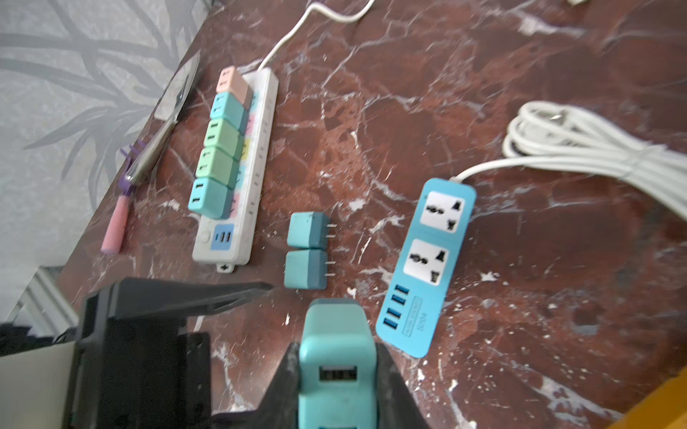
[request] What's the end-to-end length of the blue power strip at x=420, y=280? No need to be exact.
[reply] About 159 mm
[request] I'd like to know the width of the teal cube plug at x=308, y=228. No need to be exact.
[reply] About 50 mm
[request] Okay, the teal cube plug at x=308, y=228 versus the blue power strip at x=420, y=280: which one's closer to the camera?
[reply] The blue power strip
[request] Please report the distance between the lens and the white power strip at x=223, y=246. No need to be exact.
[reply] About 325 mm
